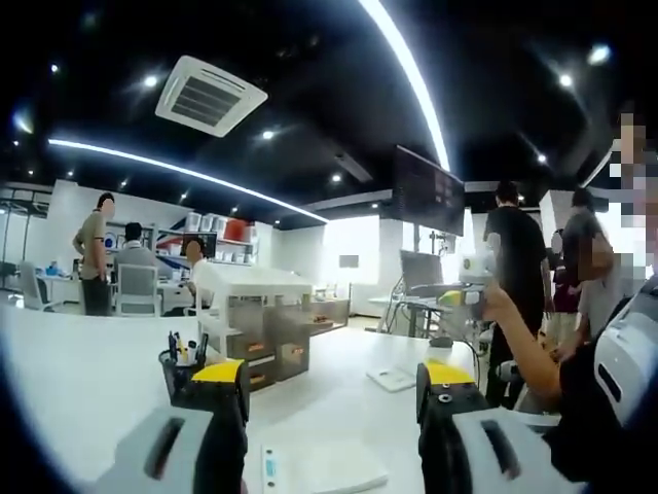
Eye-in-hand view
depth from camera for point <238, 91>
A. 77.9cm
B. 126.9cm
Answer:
B
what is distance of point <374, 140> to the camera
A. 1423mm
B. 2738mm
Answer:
B
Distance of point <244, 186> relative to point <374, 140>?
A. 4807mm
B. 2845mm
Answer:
B
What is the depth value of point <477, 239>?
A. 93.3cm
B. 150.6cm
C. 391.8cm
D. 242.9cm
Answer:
C
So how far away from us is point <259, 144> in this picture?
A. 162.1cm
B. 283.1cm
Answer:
B
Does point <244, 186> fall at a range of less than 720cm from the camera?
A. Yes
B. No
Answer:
A
